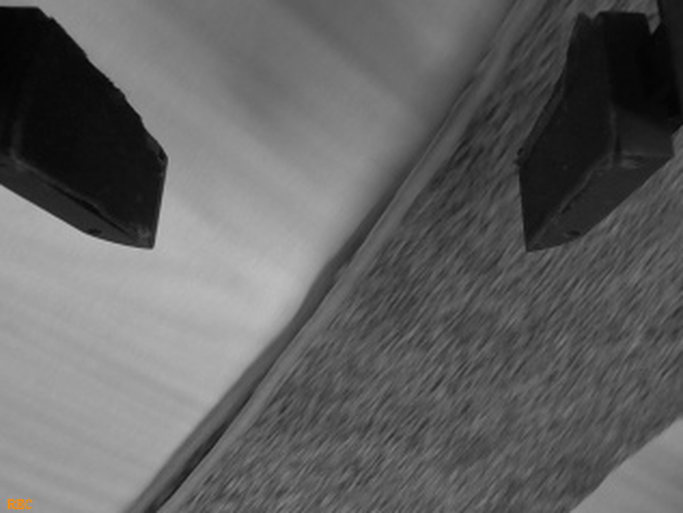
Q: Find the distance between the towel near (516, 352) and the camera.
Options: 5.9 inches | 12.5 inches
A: 5.9 inches
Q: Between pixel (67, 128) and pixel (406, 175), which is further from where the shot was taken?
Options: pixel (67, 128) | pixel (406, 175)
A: pixel (406, 175)
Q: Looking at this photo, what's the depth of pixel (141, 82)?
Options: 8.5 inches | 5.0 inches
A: 5.0 inches
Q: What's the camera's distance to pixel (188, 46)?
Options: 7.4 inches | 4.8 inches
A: 4.8 inches
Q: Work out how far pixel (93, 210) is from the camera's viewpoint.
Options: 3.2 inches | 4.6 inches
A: 3.2 inches
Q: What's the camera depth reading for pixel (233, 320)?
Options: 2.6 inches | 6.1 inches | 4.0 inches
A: 6.1 inches
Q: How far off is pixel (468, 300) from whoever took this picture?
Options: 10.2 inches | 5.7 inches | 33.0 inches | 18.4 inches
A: 5.7 inches
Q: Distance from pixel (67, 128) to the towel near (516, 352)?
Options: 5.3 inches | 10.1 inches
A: 5.3 inches
